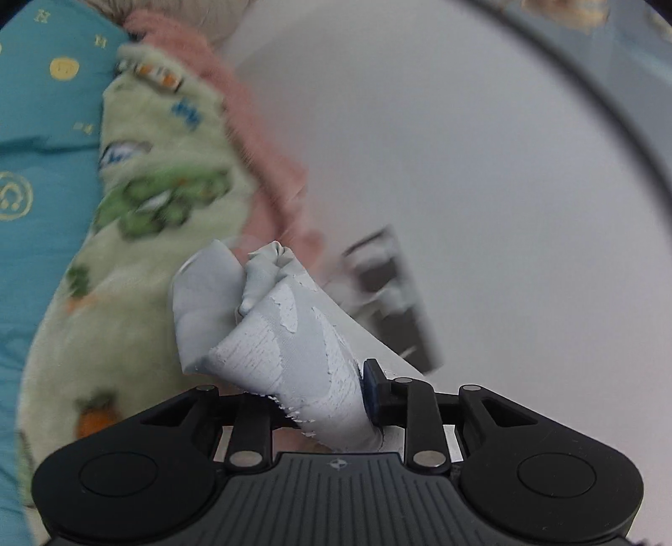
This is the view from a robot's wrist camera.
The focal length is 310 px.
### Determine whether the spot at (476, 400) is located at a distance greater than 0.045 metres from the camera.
Yes

